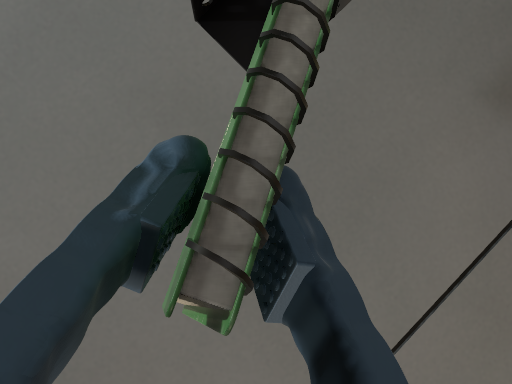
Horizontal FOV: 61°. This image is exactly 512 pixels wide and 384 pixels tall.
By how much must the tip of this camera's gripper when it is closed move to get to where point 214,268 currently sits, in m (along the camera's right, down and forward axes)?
(0.003, 0.013, -0.063)

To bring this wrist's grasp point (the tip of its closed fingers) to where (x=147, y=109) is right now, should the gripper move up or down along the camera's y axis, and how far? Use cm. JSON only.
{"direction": "up", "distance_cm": 11.0}

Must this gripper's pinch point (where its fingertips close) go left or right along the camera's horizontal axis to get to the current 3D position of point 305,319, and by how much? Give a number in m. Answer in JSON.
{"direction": "right", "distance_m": 0.022}

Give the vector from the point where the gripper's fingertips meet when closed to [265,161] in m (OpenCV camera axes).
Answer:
(0.012, -0.005, -0.057)

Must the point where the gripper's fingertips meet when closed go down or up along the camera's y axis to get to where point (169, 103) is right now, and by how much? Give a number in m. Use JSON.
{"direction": "up", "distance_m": 0.119}

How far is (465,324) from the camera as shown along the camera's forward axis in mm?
625

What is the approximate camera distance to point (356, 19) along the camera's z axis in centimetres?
62.6

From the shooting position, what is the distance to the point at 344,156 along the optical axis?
61.6 cm

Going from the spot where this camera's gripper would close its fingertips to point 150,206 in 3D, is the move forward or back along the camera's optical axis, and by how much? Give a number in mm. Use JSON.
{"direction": "back", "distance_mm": 37}

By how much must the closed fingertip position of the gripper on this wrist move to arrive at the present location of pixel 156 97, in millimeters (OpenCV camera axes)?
(-124, -127, 455)

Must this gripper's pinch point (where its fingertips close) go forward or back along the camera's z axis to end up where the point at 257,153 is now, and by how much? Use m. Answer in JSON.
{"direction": "back", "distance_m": 0.057}

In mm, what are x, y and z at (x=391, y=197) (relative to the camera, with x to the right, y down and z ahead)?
(192, 8, 621)

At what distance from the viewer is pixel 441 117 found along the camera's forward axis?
0.634 metres

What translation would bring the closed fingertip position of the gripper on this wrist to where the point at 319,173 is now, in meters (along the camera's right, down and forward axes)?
(0.099, -0.025, 0.476)

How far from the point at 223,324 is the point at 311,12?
0.058 m

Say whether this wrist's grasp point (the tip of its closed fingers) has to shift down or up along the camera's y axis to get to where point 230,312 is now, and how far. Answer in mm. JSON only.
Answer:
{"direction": "down", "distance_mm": 20}

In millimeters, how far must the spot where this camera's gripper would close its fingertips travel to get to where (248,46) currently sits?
301

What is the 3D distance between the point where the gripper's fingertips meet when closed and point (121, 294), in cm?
48.9
